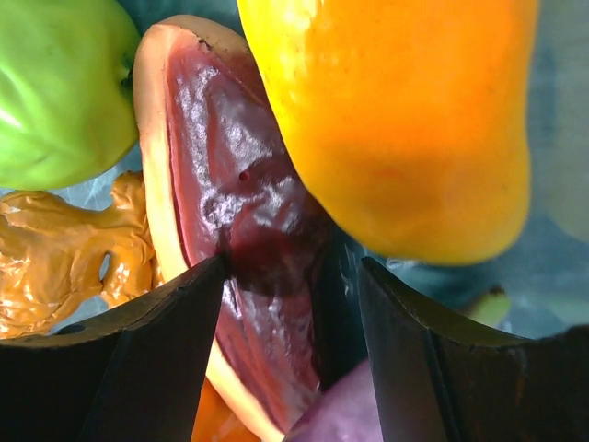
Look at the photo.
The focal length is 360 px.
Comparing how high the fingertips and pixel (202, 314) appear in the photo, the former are higher.
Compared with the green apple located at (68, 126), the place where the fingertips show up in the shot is lower.
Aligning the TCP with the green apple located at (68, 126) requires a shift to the left.
